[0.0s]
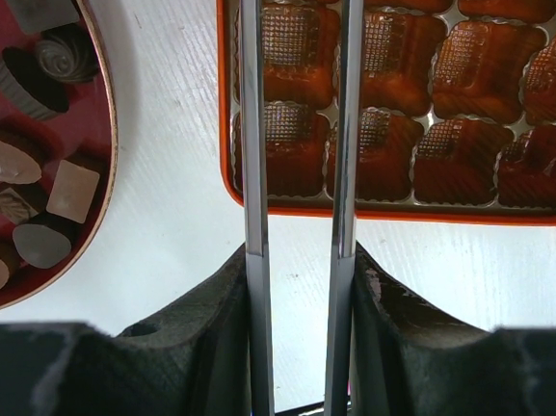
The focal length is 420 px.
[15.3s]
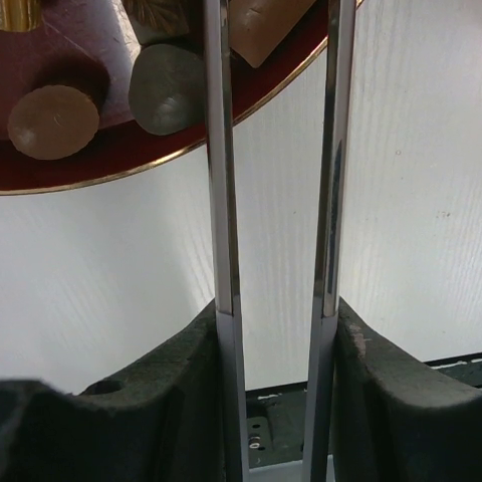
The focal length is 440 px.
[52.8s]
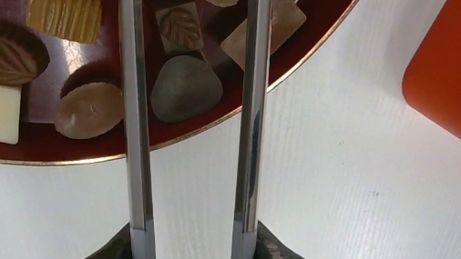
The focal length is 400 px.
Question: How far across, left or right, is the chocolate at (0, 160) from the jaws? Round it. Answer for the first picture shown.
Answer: 16 cm left to line up with the chocolate at (0, 160).

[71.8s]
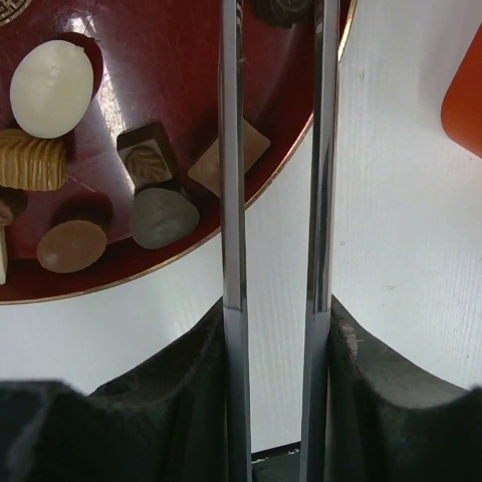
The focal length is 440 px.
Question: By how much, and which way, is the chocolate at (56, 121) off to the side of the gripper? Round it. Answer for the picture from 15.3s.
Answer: Estimate: 8 cm left.

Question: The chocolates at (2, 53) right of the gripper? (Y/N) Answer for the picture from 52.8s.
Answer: N

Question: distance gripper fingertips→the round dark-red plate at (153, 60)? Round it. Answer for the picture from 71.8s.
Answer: 12 cm, roughly.

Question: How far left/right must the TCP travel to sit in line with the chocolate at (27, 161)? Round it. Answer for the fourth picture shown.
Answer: 10 cm left or so.

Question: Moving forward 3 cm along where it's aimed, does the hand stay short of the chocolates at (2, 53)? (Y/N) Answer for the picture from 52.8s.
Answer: Y

